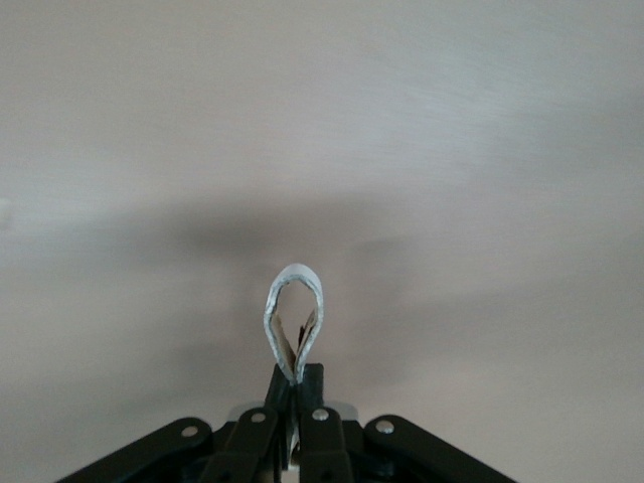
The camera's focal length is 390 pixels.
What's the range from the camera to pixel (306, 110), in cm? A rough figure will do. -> about 18 cm
